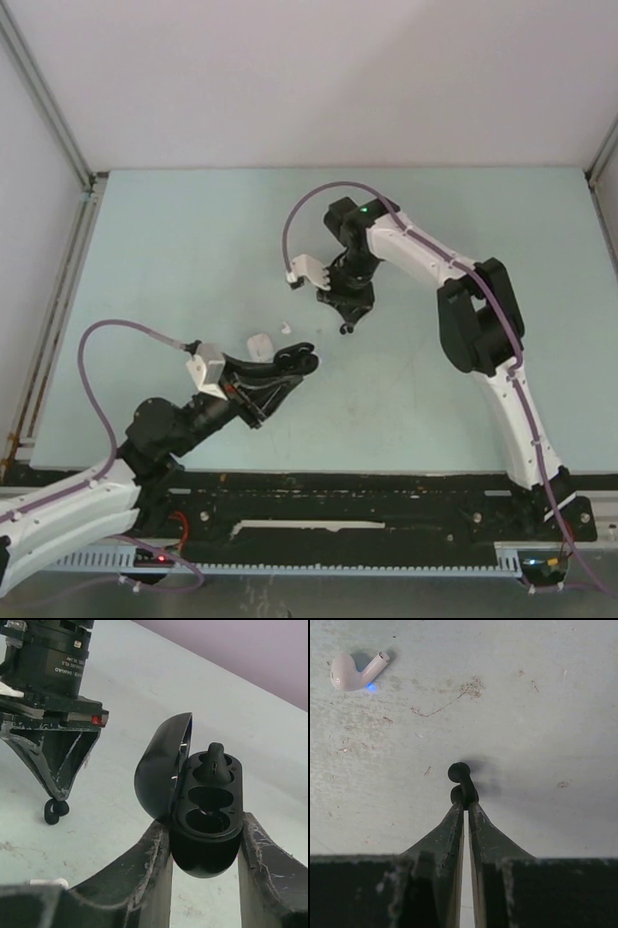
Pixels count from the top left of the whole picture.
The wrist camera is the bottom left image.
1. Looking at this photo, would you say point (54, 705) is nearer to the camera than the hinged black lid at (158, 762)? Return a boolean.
false
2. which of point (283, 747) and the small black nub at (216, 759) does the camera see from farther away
point (283, 747)
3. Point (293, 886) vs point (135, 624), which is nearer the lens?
point (293, 886)
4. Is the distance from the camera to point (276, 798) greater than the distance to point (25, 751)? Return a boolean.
true
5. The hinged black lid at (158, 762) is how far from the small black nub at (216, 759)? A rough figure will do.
about 0.03 metres
